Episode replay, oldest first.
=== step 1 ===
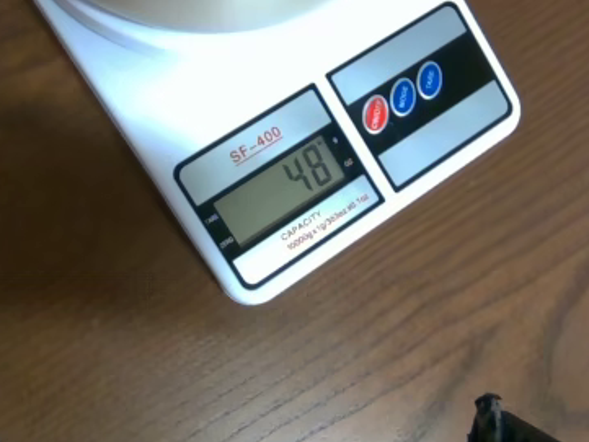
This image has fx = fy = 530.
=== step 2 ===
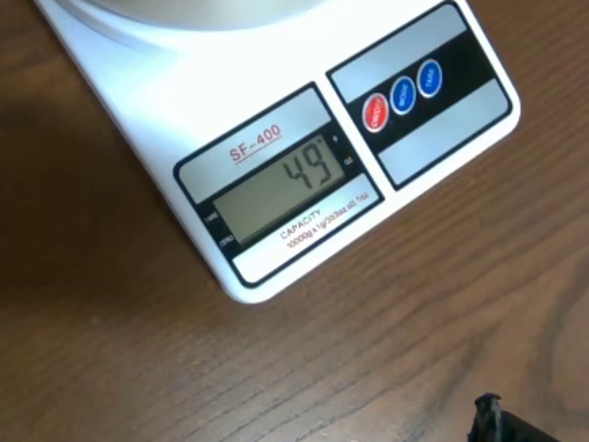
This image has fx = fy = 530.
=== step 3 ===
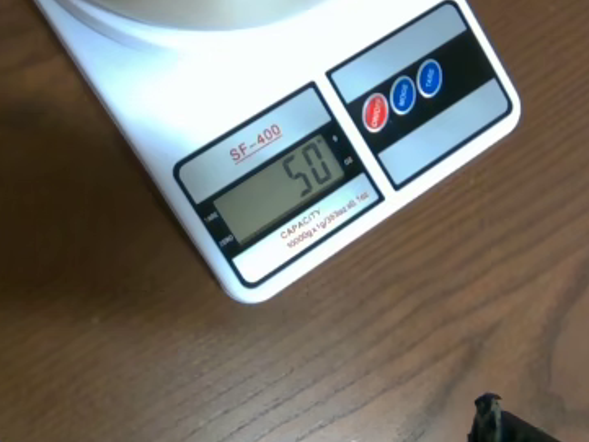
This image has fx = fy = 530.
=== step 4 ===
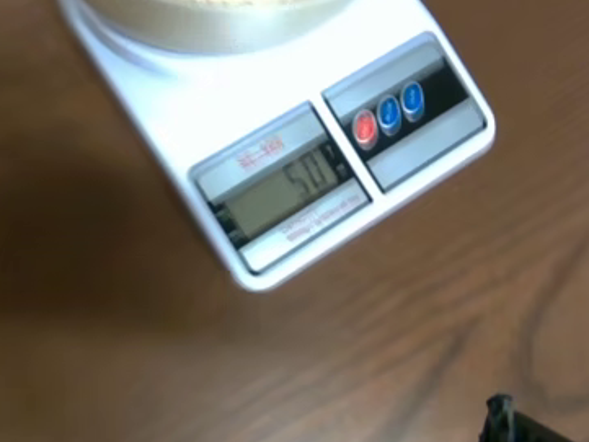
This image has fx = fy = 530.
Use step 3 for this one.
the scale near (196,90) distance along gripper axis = 135 mm
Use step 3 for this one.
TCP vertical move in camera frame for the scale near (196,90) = up
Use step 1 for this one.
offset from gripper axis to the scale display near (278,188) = 17 mm right; 4 mm up
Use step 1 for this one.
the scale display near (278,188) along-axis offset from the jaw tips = 124 mm
